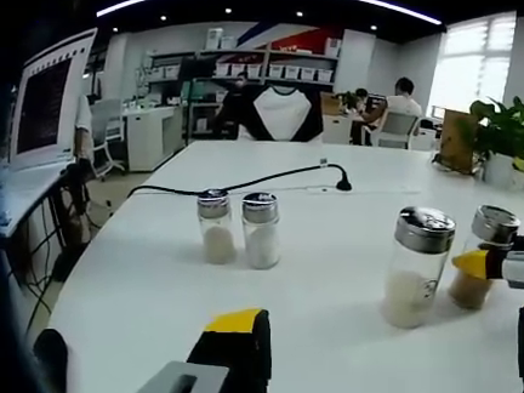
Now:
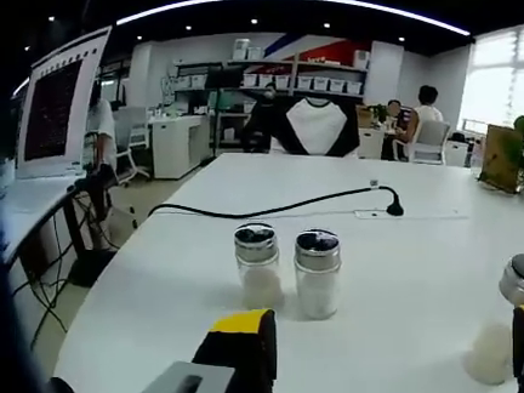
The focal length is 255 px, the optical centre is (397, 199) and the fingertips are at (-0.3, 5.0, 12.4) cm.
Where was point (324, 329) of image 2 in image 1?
[265, 276]
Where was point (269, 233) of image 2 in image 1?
[223, 194]
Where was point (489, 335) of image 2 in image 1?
[396, 282]
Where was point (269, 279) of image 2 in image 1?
[224, 236]
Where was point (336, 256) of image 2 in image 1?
[274, 210]
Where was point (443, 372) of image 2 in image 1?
[361, 316]
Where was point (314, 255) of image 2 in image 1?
[256, 209]
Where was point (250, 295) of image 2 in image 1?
[208, 249]
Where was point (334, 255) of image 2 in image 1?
[271, 209]
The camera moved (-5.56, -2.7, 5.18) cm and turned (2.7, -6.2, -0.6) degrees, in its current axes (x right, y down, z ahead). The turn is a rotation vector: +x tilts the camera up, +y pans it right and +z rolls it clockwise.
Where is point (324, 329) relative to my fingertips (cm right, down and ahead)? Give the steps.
Match in image 1: (265, 276)
Lens distortion: too large to triangulate
Depth ≈ 22.8 cm
Right of the camera ≈ -7.4 cm
Down from the camera ≈ 13.2 cm
Offset = (right, down, depth) - fingertips = (-7.4, 13.2, 22.8) - (-0.3, 5.0, 12.4) = (-7.1, 8.2, 10.4) cm
Would the fingertips close on that exact spot? no
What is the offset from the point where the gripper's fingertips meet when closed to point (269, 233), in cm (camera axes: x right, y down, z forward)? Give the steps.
Match in image 1: (223, 194)
Lens distortion: too large to triangulate
Depth ≈ 22.3 cm
Right of the camera ≈ -12.3 cm
Down from the camera ≈ 3.3 cm
Offset = (right, down, depth) - fingertips = (-12.3, 3.3, 22.3) - (-0.3, 5.0, 12.4) = (-12.0, -1.7, 9.9) cm
Would the fingertips close on that exact spot? no
